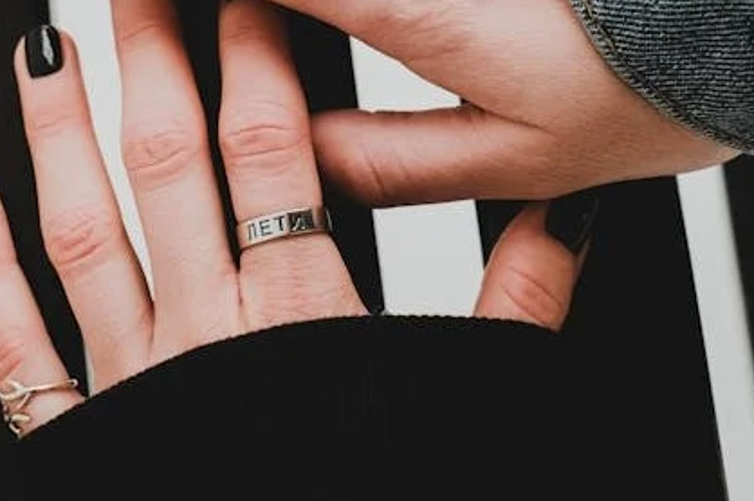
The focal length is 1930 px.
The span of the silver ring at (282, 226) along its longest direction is 0.019 m.
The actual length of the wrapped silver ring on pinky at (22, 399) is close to 0.017 m.
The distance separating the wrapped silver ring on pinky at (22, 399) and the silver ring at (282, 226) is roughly 0.065 m.
